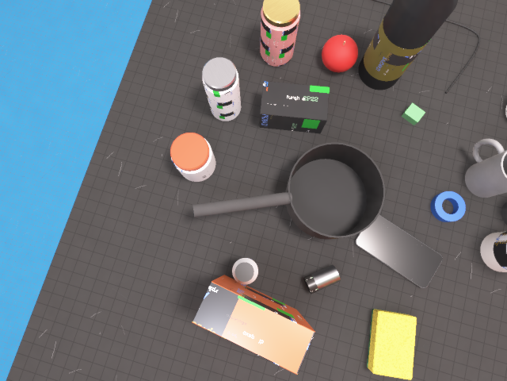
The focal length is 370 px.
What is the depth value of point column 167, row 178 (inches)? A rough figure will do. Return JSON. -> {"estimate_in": 30}
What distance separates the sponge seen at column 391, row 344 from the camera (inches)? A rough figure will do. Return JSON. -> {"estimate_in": 26}
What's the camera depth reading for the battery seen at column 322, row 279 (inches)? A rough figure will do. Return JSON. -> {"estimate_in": 27}
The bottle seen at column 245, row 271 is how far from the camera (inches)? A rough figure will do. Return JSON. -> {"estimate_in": 23}
